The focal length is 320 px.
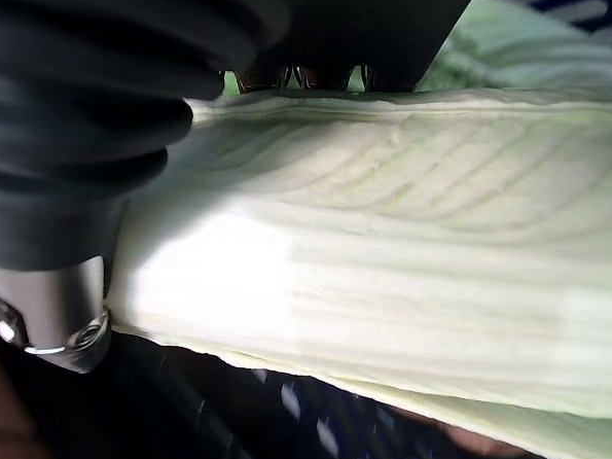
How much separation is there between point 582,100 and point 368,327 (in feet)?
0.278

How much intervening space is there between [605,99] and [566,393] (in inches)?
3.09

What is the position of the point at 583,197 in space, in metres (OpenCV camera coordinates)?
(0.063, -0.007, 0.078)

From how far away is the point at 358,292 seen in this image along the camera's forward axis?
0.077m

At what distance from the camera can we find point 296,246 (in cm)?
7.6

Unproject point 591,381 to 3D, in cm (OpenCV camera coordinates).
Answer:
(6.3, 3.4, 7.2)

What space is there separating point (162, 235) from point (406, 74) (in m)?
0.072

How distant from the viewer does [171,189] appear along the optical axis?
8.2 cm

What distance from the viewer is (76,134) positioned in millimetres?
44

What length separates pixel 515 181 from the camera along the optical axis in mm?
81

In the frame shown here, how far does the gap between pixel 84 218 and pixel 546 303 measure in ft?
0.311

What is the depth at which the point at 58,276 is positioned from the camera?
6.2cm

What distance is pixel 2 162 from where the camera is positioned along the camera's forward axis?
0.047 m

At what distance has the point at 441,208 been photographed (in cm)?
7.9

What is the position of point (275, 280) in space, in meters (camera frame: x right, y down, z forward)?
(-0.007, 0.012, 0.076)

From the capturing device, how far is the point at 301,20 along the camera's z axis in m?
0.071

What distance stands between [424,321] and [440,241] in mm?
19

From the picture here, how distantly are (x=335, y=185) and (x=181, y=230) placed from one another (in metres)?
0.039
